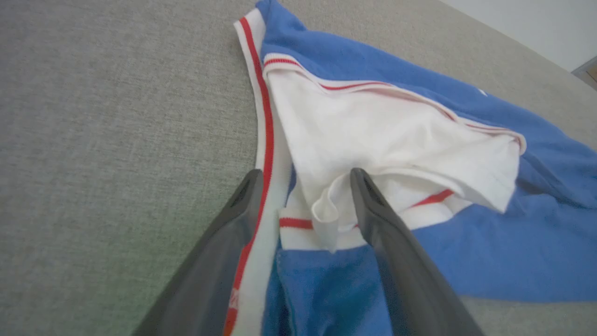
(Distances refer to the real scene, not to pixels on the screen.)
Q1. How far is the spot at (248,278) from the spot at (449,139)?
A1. Somewhere around 0.158 m.

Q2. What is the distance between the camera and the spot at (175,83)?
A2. Close to 0.123 m.

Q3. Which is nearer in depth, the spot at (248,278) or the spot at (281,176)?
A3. The spot at (248,278) sits closer.

